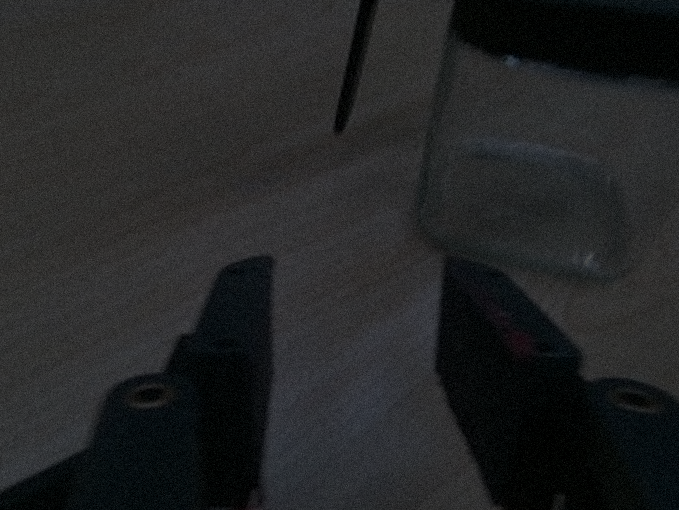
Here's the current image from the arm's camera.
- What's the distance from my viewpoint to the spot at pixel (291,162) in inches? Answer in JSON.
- {"answer_in": 8.6}
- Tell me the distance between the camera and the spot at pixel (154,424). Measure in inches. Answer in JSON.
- {"answer_in": 2.4}
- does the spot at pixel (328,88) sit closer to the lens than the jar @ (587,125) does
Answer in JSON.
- {"answer": false}
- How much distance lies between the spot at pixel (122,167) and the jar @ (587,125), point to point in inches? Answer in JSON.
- {"answer_in": 6.2}
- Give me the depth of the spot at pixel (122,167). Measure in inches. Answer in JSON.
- {"answer_in": 8.3}
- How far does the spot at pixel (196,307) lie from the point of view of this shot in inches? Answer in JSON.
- {"answer_in": 6.5}
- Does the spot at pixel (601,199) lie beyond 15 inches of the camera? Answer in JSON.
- {"answer": false}
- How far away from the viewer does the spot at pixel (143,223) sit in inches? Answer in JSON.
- {"answer_in": 7.5}
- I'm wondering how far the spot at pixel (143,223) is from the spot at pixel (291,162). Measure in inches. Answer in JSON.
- {"answer_in": 2.4}
